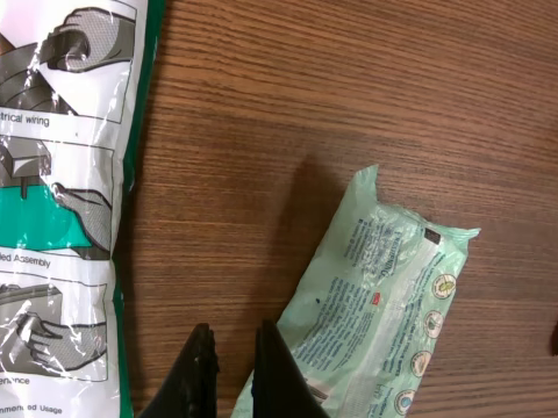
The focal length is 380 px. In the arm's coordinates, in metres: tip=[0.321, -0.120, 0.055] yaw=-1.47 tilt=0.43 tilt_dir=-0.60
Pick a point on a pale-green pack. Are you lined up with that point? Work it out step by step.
Pale-green pack: at (366, 311)
Spot straight below the gripper: (189, 268)
Offset right in the image ≈ 0.069 m
Offset up in the image ≈ -0.016 m
Image right, in the arm's axes = (cos(yaw), sin(yaw)) = (cos(-1.47), sin(-1.47)) = (0.101, -0.995)
Image up, in the arm's axes = (-sin(yaw), cos(yaw)) = (0.995, 0.101)
Move = offset right · image right + offset up · image up = 0.069 · (0.101, -0.995) + (-0.016) · (0.995, 0.101) = (-0.009, -0.070) m
New position = tip + move = (0.321, -0.120) + (-0.009, -0.070) = (0.312, -0.190) m
Length of the move = √((-0.009)² + (-0.070)²) = 0.071 m
Lined up (within 0.02 m)? 0.071 ≥ 0.02, so no
